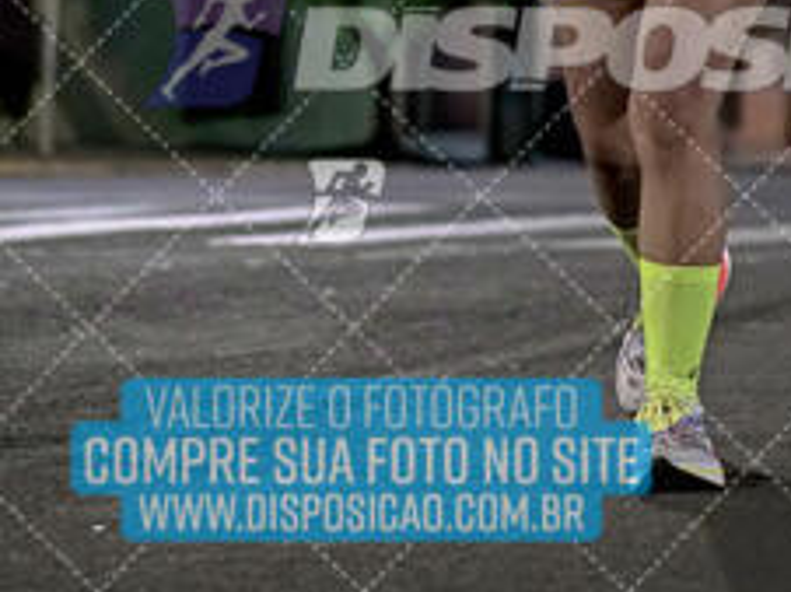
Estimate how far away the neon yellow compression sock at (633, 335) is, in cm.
670.7
